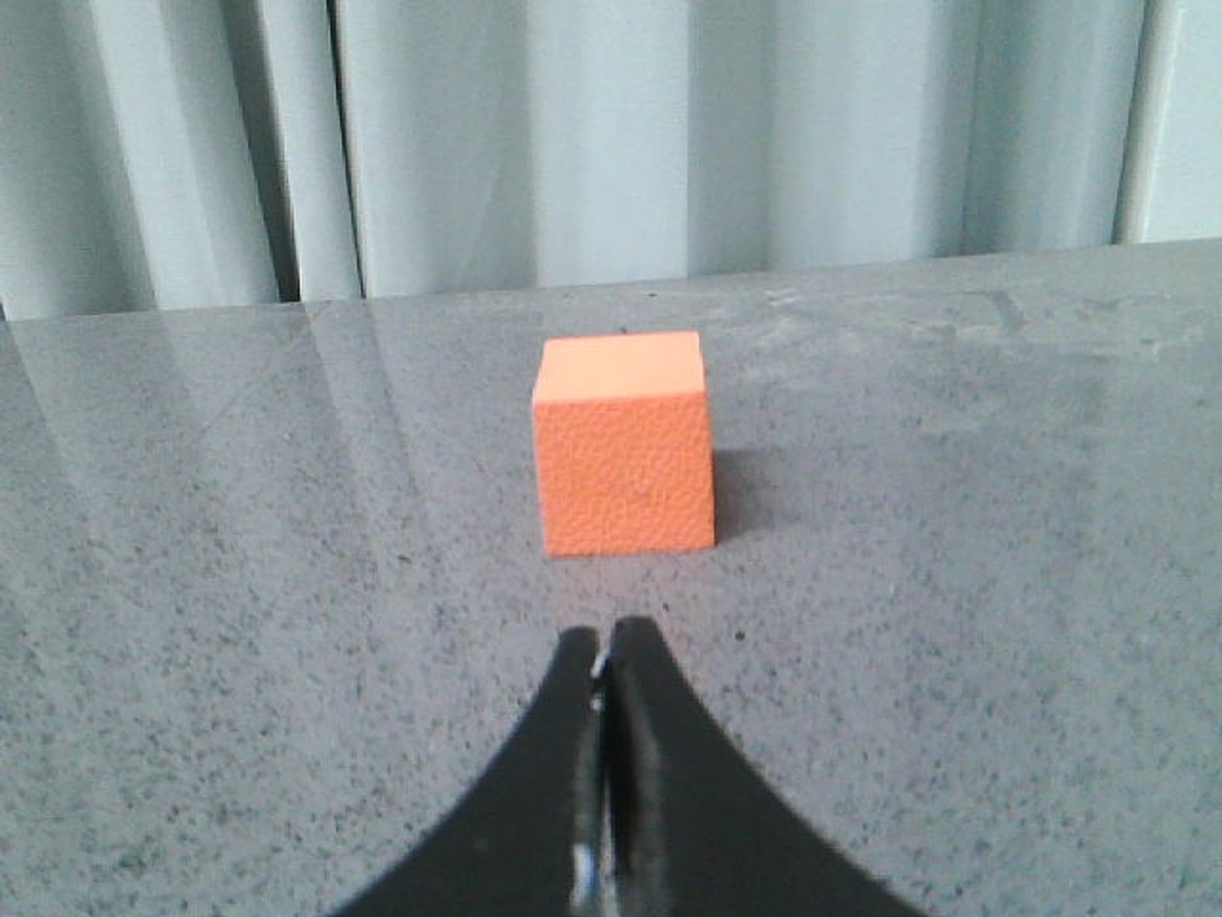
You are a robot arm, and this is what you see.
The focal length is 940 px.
- the orange cube tip-to-tip length: 8.3 cm
- camera-to-orange cube distance: 31.0 cm
- estimated width of the orange cube: 5.9 cm
